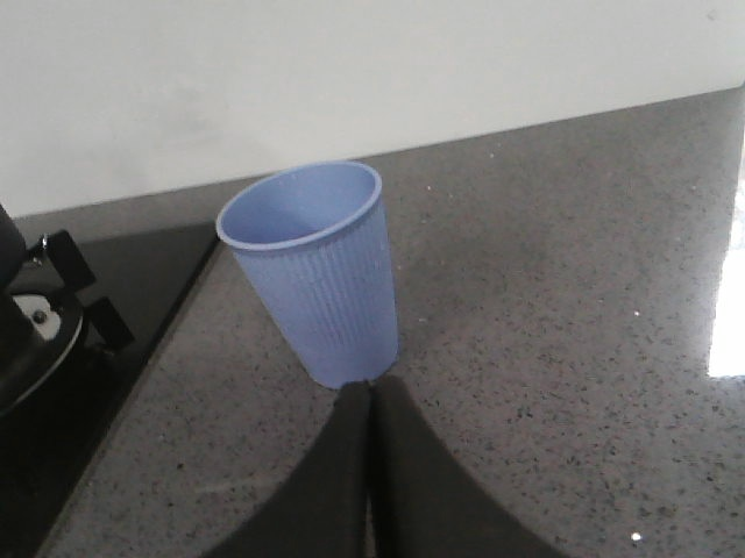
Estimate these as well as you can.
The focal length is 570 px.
Looking through the camera, the light blue ribbed cup @ x=327, y=320 is about two hundred seventy-four millimetres away.
The light blue ribbed cup @ x=327, y=320 has a width of sixty-eight millimetres.
